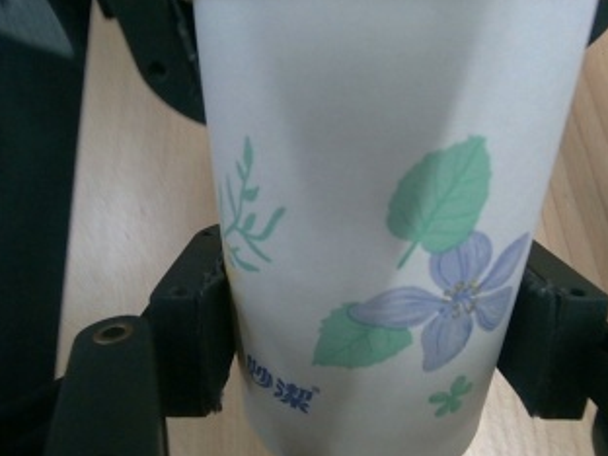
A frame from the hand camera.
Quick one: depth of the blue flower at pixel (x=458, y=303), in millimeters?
55mm.
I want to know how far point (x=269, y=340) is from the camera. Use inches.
2.5in.
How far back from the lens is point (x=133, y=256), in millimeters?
172mm.
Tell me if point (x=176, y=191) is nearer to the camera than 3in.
No.
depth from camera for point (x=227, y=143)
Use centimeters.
5.3cm.
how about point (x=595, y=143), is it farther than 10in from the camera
No.
